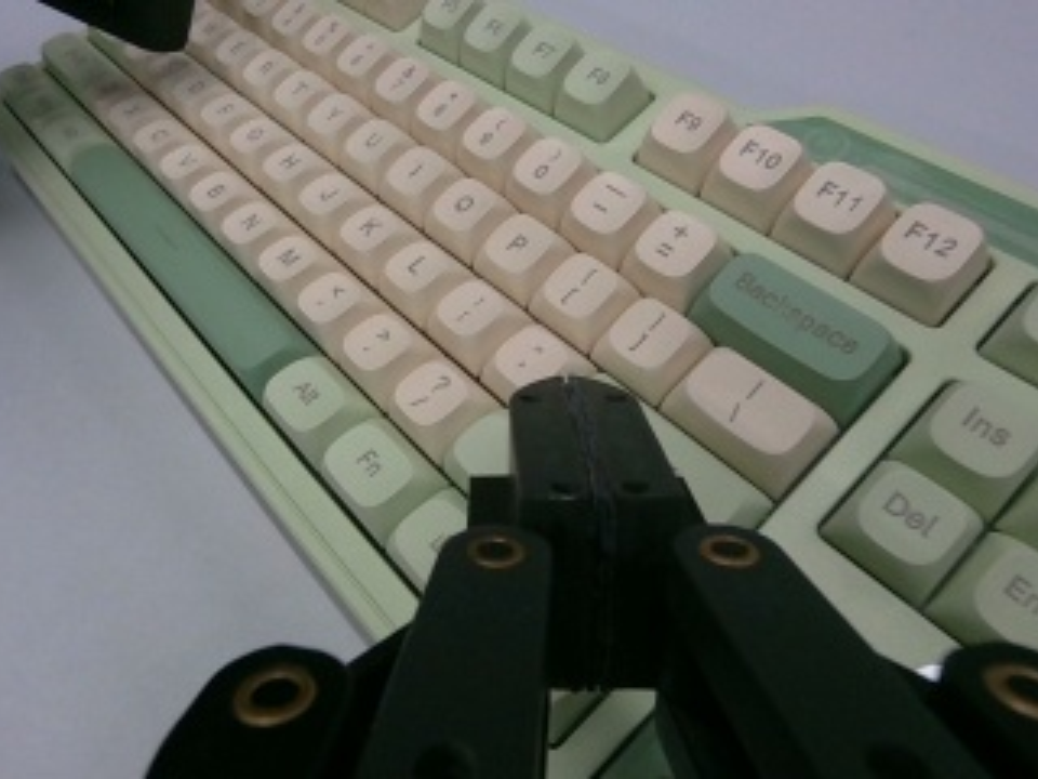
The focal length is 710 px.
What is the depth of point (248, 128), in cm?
20.1
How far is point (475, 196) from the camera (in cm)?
16.8
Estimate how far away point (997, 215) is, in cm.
14.0
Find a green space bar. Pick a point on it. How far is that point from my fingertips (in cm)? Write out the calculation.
Where the fingertips would meet: at (560, 443), depth ≈ 11.2 cm
Green space bar: at (254, 339), depth ≈ 16.2 cm
Ahead = object depth − fingertip depth = 16.2 − 11.2 = 5.0 cm
Right of the fingertips ≈ -6.6 cm
Down from the fingertips ≈ -2.0 cm
Distance = √(ahead² + right² + down²) = √(5.0² + (-6.6)² + (-2.0)²) = 8.5 cm
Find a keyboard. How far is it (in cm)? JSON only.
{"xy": [403, 209], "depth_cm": 17.7}
